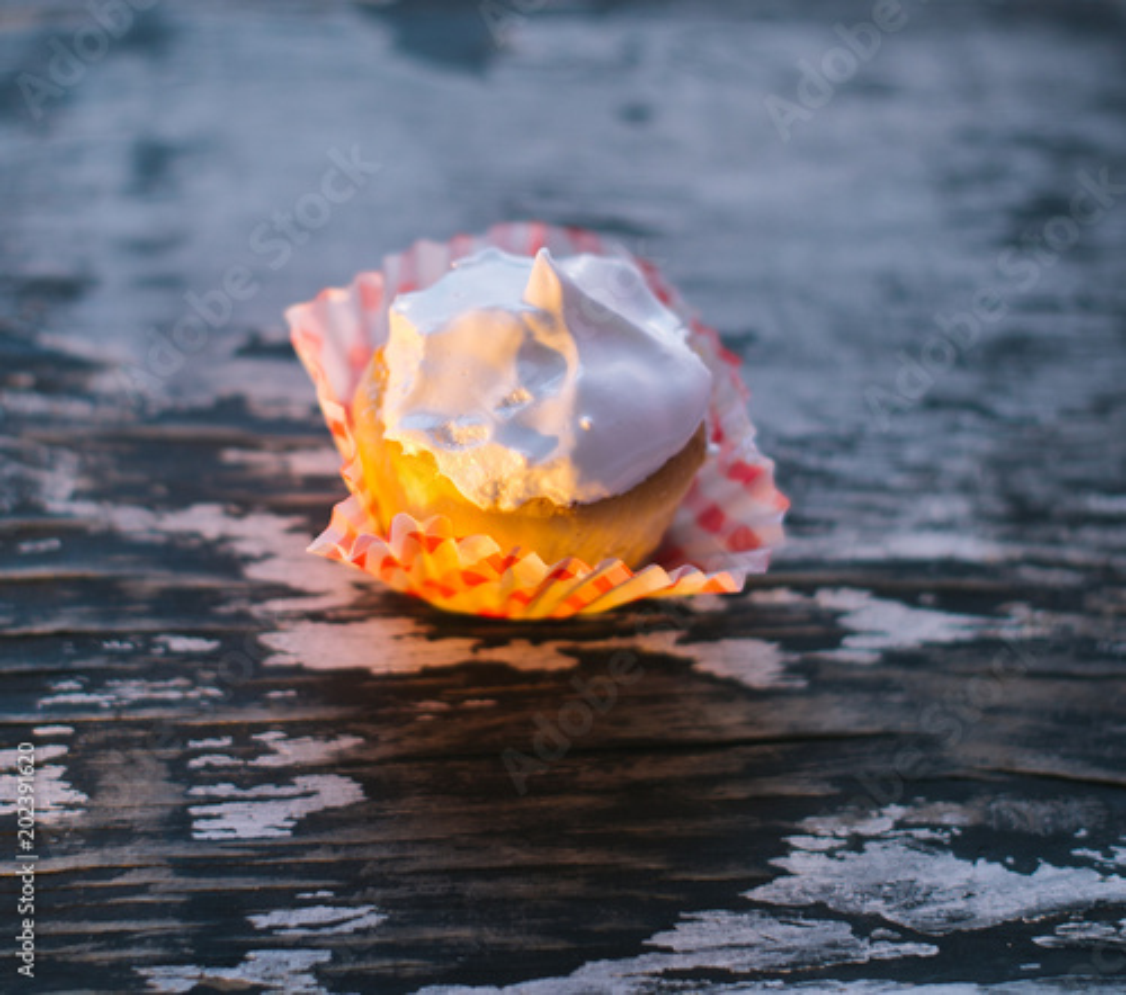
Question: The surface at [566, 201] closer than the cupcake seen at [534, 431]?
Answer: no

Question: How far off is the white frosting seen at [541, 379] from whoever took this picture? Round it.
Answer: About 26 cm from the camera.

Question: Tell me the distance from the camera to the surface at [489, 323]. Round it.
Answer: It's roughly 26 cm from the lens.

